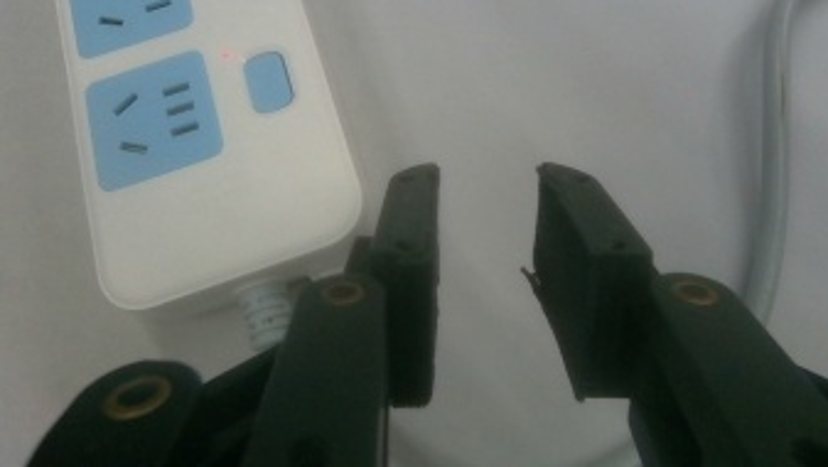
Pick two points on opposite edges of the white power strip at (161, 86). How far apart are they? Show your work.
Physical size ≈ 7.1 cm
Endpoints: (71, 100), (321, 63)
Size in the image = sqrt((321 - 71)^2 + (100 - 63)^2) = 253 px
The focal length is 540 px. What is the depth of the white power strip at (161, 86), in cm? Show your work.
Depth = focal length * physical size / size in the image = 540 * 7.1 / 253 = 15.2 cm
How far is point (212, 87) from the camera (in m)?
0.149
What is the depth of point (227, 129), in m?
0.146
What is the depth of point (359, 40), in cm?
18.6
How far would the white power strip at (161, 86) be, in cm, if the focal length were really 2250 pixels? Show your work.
Depth = focal length * physical size / size in the image = 2250 * 7.1 / 253 = 63.1 cm
